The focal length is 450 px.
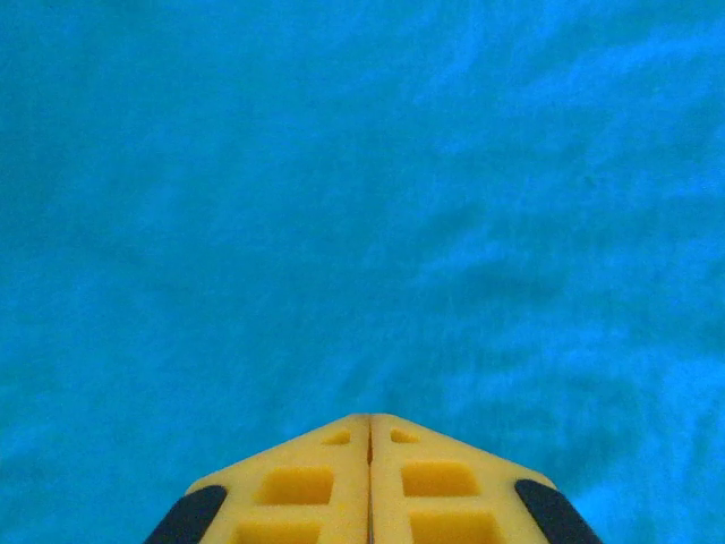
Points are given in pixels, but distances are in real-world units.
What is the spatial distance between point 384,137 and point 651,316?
0.09 metres

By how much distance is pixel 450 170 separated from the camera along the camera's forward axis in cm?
12.2

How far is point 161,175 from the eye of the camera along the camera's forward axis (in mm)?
131

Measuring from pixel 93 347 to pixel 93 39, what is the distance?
0.301ft

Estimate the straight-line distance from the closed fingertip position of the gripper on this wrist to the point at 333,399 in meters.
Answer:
0.03

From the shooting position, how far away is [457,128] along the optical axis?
0.12 m

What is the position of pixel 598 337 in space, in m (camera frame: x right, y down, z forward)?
(0.062, 0.017, 0.117)

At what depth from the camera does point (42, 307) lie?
133 mm

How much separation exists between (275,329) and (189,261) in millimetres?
32

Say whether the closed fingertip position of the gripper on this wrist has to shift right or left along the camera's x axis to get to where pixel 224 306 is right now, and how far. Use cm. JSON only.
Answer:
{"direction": "left", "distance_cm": 4.1}

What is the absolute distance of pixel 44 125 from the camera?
13.5cm

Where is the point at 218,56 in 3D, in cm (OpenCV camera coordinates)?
(-4.2, -6.2, 12.7)

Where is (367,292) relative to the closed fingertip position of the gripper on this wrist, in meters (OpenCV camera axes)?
(0.000, -0.029, 0.030)

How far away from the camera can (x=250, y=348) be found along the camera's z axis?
12.6 centimetres

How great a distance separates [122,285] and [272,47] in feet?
0.27

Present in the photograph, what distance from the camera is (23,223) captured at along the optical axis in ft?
0.44

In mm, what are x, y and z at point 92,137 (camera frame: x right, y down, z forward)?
(-81, -40, 133)

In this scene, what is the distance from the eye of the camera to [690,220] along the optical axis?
11.5cm

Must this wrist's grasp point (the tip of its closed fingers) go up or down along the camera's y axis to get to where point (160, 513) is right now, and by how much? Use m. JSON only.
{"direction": "down", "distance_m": 0.035}

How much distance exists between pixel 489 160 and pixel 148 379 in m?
0.12

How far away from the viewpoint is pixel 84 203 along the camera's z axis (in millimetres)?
133

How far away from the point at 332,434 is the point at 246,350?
0.05m
